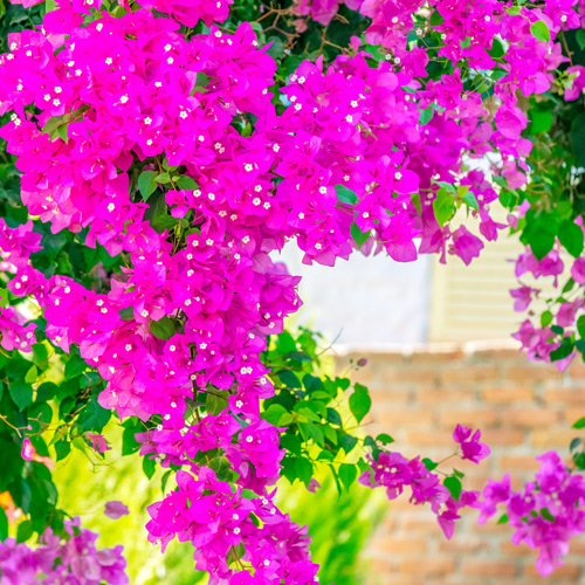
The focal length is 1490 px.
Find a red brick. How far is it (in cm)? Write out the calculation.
Position in the image: (405, 417)
Opposite edges: (376, 417), (433, 418)
Apparent span = sqrt((433 - 376)^2 + (418 - 417)^2) = 57 px
Actual span ≈ 17.7 cm
Depth = focal length * actual span / apparent span = 1490 * 17.7 / 57 = 462.7 cm
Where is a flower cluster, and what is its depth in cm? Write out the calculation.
Position in the image: (428, 480)
Opposite edges: (359, 481), (488, 454)
Apparent span = sqrt((488 - 359)^2 + (481 - 454)^2) = 132 px
Actual span ≈ 22.3 cm
Depth = focal length * actual span / apparent span = 1490 * 22.3 / 132 = 251.7 cm
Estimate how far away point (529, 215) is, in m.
2.71
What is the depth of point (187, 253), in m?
2.12
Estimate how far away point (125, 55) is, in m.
2.10
